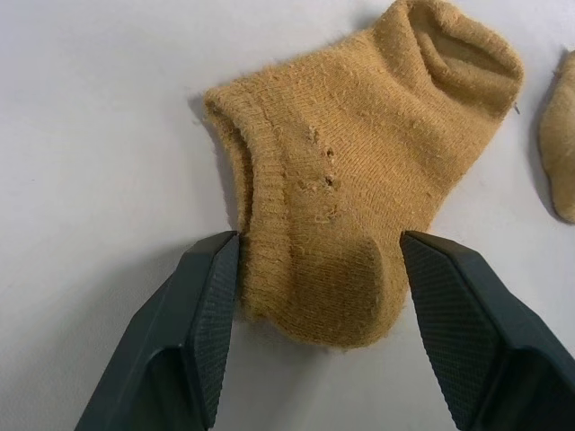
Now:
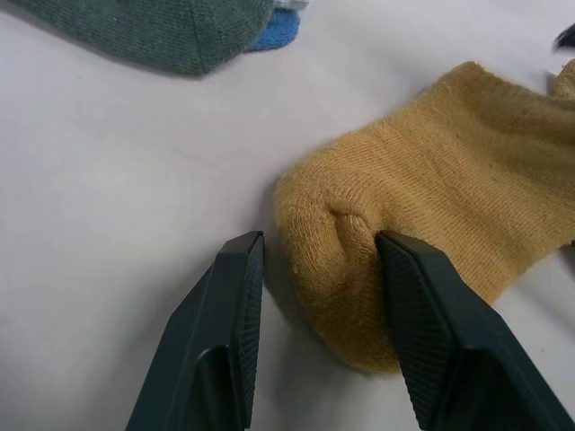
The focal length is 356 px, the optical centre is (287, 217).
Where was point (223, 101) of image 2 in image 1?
out of view
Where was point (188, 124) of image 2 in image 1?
out of view
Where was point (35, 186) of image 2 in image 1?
out of view
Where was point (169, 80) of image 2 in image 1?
out of view
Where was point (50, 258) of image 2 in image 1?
[224, 43]
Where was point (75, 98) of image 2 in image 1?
out of view
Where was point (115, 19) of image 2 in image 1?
out of view
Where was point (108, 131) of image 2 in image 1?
out of view
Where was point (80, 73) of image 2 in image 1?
out of view
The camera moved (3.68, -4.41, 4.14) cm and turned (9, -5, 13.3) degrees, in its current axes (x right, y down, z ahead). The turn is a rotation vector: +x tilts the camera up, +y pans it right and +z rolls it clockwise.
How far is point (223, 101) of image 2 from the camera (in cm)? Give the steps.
In image 1: out of view, so can't triangulate
Depth ≈ 12.5 cm
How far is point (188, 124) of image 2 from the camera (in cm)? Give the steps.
In image 1: out of view, so can't triangulate
Depth ≈ 11.7 cm
